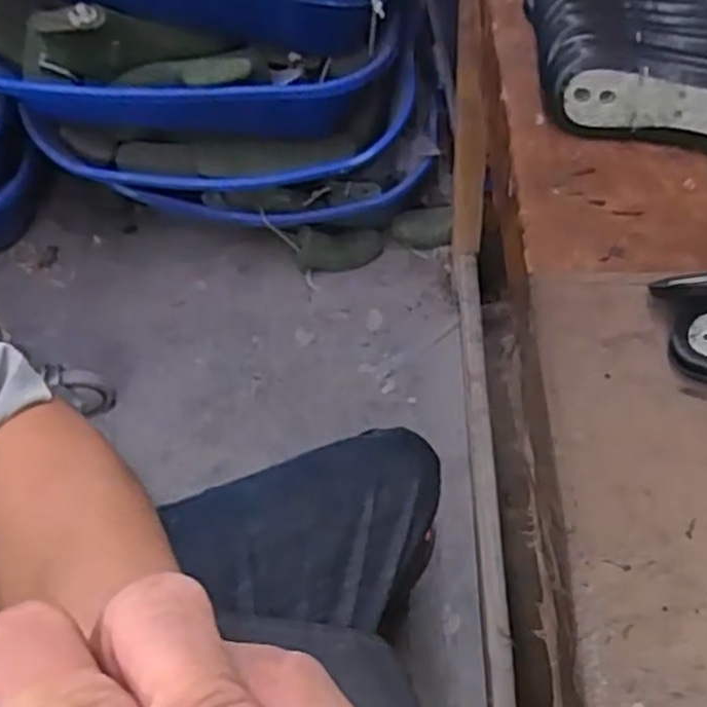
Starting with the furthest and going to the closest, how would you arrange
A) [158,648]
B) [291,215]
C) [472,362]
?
[291,215]
[472,362]
[158,648]

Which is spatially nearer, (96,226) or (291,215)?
(291,215)

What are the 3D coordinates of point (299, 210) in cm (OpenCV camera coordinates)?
(-7.5, -22.0, 131.8)

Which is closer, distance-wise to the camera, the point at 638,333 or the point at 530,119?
the point at 638,333

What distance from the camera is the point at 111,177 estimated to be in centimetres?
126.7

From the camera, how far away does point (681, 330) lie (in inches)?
17.31

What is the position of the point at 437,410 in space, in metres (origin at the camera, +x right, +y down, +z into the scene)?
(0.140, 0.096, 1.249)

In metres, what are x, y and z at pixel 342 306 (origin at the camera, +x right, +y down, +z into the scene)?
(-0.010, -0.072, 1.368)

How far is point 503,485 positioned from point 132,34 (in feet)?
2.61

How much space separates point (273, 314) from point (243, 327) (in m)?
0.06

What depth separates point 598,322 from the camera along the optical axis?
1.532ft

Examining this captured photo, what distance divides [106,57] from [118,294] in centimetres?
42.9

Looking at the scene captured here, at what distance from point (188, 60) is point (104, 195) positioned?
1.583ft

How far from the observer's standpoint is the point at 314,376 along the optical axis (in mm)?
1319

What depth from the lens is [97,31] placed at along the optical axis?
1.12m

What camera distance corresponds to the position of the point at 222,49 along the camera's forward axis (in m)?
1.16

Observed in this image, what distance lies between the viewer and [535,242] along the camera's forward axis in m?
0.51

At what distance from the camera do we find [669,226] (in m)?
0.51

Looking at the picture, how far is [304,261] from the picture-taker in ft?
4.64

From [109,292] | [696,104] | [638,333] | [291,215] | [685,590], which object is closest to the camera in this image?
[685,590]

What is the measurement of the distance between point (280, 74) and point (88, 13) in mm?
243

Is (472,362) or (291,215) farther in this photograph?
(291,215)

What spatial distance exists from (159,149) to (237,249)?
22.0 centimetres
